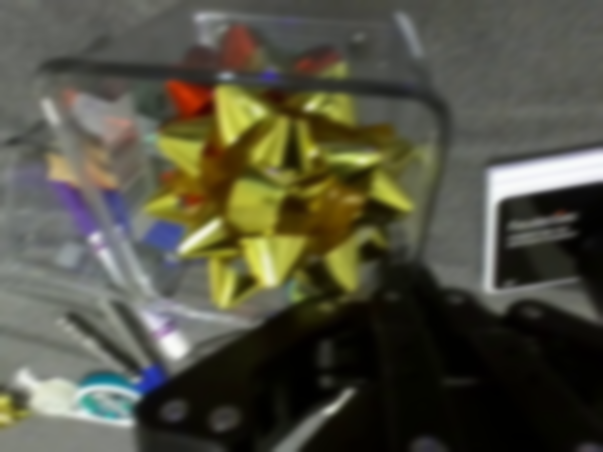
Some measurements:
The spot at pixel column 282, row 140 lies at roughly 4.9 inches from the camera.
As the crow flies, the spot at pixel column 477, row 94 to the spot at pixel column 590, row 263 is 6.7 inches.
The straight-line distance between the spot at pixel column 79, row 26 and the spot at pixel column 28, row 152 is 3.6 inches.
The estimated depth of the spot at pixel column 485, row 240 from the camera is 14.7 inches.
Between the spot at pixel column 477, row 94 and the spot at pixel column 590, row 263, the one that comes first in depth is the spot at pixel column 477, row 94.
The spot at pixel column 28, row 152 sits 12.0 inches from the camera.
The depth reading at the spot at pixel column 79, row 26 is 10.5 inches.
